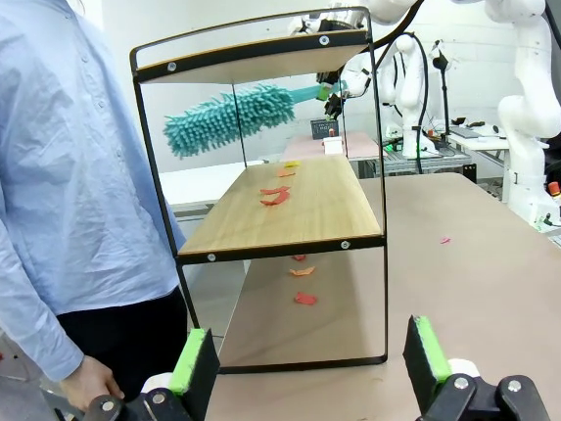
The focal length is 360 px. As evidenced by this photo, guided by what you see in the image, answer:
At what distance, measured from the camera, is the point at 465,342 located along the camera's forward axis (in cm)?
37.0

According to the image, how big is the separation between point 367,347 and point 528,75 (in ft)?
2.744

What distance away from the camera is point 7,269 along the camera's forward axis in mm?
333

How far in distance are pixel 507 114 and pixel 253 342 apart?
0.923m

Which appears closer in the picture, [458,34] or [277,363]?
[277,363]

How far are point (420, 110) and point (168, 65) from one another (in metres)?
1.912

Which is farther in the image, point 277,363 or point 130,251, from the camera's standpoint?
point 130,251

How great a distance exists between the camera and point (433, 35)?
3.187m

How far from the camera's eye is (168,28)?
2588 millimetres

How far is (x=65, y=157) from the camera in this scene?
426mm

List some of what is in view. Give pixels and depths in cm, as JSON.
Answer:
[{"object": "duster", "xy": [228, 119], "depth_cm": 70.9}, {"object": "shelf", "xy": [311, 214], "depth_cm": 38.8}]

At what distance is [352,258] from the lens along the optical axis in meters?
0.620

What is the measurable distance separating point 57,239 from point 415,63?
1933mm

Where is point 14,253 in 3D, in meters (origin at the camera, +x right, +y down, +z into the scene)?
(-0.332, 0.049, 0.353)

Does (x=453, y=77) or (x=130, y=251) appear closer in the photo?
(x=130, y=251)

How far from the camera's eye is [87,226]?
1.497 ft

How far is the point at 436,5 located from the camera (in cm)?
306.7

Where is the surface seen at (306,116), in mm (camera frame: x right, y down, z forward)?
(270, -962, 3565)
